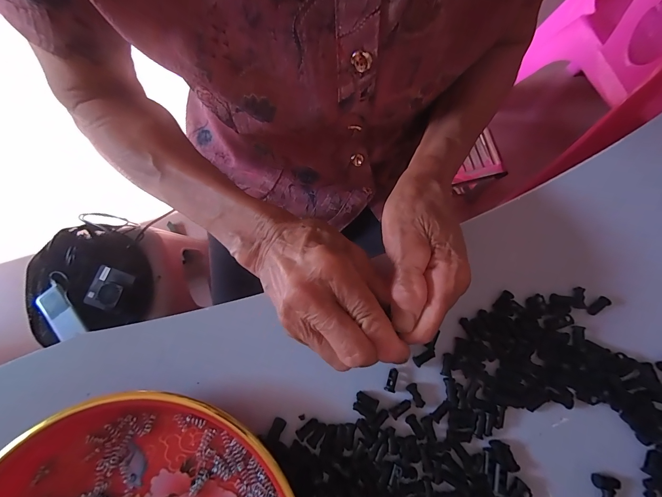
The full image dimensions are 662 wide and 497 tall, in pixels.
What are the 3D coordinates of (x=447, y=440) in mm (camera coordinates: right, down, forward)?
(83, 137, 224)

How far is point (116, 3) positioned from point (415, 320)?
0.249 meters

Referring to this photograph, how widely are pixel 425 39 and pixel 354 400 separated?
0.843 feet

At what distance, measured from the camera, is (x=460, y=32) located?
212 mm

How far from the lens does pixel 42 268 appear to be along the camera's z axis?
1.982ft

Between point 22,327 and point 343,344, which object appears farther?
point 22,327

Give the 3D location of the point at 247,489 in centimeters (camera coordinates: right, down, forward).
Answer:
(-5.6, 16.2, 21.0)

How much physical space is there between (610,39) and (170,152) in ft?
2.784

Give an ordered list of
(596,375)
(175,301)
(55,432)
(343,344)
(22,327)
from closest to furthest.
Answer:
(343,344), (55,432), (596,375), (175,301), (22,327)

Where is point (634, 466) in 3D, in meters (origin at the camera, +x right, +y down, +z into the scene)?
(0.213, 0.153, 0.220)

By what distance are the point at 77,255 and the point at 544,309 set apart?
74.8 cm

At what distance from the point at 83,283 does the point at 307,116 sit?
626 millimetres

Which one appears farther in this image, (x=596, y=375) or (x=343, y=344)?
(x=596, y=375)

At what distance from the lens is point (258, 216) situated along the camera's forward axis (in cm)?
23.2

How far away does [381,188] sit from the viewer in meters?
0.396

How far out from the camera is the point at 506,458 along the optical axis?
0.218 meters

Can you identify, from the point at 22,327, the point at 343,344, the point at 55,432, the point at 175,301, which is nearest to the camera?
the point at 343,344

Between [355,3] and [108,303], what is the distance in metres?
0.631

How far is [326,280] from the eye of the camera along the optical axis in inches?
6.95

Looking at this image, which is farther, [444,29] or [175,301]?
[175,301]

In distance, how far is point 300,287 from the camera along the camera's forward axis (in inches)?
6.89

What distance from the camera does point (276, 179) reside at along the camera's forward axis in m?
0.391

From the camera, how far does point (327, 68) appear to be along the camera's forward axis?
21.1cm
